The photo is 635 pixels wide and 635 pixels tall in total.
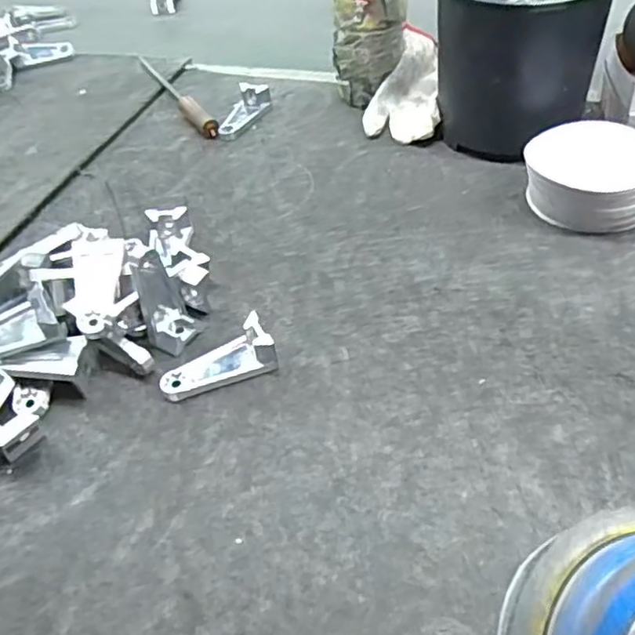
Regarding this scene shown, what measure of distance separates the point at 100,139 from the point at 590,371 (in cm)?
66.9

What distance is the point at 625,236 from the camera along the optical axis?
0.608 meters

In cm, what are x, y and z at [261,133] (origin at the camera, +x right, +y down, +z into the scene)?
(-7.3, -23.8, 81.5)

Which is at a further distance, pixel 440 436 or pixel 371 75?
pixel 371 75

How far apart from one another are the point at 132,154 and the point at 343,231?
0.328 m

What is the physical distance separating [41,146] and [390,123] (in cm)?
46.1

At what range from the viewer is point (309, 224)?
0.666 m

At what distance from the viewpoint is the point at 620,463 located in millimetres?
438

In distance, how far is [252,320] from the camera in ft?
1.723

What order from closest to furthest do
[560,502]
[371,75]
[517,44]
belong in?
1. [560,502]
2. [517,44]
3. [371,75]

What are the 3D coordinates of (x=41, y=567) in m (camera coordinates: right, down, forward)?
(-0.184, 0.167, 0.420)

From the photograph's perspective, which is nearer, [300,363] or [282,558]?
[282,558]

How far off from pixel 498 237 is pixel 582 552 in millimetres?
425

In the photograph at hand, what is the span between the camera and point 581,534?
24.1cm

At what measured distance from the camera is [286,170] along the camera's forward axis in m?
0.744

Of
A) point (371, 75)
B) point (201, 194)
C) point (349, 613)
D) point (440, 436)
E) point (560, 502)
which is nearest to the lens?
point (349, 613)

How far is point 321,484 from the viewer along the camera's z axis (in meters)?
0.447

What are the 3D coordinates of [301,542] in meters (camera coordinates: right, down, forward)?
(-0.011, 0.150, 0.419)

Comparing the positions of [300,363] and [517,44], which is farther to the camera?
[517,44]

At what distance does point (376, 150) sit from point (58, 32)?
0.804 m

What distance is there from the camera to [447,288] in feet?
1.892

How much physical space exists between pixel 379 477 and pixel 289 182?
0.395 meters

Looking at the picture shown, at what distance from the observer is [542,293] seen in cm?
56.2
